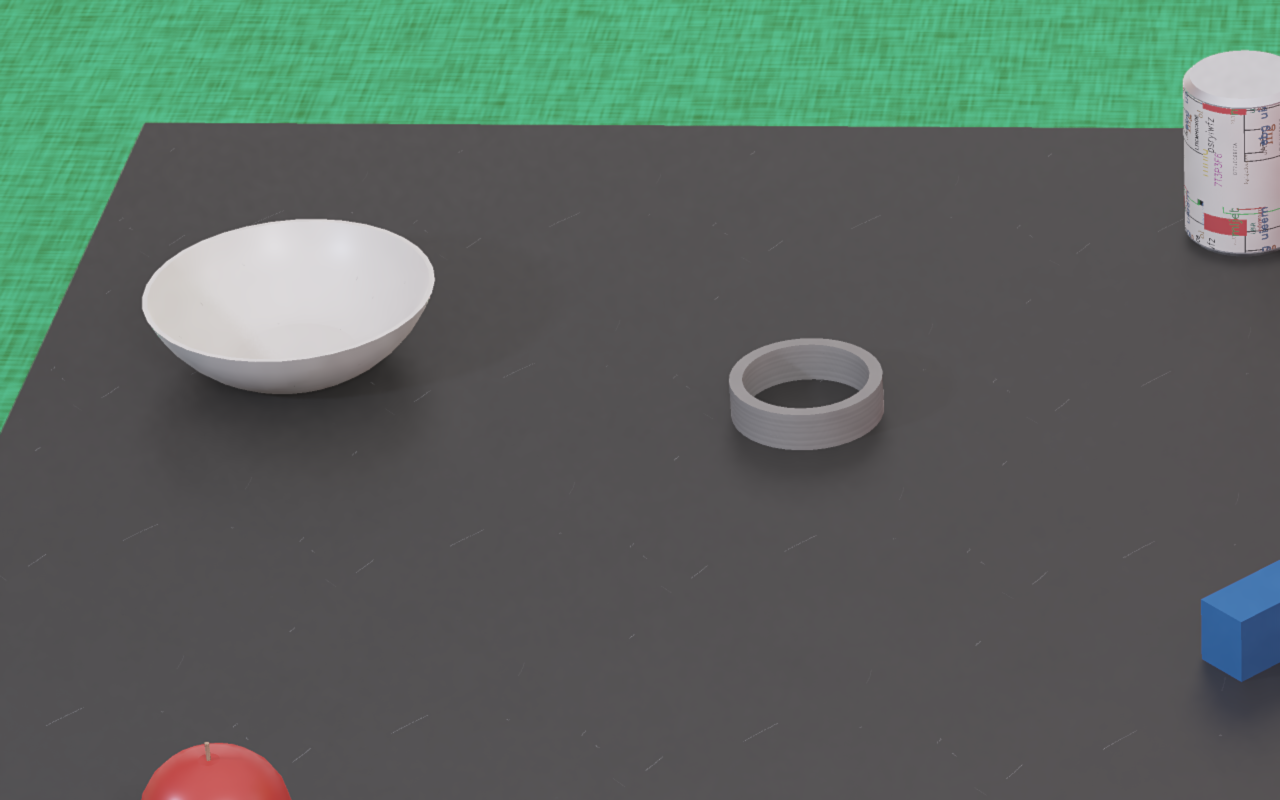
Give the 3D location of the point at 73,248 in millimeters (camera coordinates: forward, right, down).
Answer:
(5149, -548, -147)

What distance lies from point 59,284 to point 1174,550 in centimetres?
224.7

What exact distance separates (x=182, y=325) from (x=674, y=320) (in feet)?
0.99

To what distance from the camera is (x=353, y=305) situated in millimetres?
3307

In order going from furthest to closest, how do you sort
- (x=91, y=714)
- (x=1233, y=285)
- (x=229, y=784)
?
(x=1233, y=285), (x=91, y=714), (x=229, y=784)

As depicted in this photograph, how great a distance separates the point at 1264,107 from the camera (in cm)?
325.6

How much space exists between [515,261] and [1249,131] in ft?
1.54

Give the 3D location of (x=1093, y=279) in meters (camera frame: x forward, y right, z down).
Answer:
(3.299, 0.281, -0.075)

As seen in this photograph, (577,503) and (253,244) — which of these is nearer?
(577,503)

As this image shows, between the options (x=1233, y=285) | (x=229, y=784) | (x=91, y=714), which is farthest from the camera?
(x=1233, y=285)

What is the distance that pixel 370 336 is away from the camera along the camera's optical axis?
328.3 cm

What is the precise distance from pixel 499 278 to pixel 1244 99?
0.48m

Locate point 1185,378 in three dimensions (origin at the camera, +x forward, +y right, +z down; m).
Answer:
(3.186, 0.327, -0.013)

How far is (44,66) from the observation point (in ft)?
18.04

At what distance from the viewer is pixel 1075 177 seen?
11.209 feet

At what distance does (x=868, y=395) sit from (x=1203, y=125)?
299 millimetres

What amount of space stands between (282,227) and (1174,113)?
6.794 ft

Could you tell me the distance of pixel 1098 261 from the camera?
3.32 metres

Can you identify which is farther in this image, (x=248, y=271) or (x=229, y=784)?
(x=248, y=271)

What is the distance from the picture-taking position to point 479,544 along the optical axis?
10.082 feet

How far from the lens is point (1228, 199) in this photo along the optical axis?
328.9 centimetres

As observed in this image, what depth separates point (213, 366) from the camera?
3192 millimetres
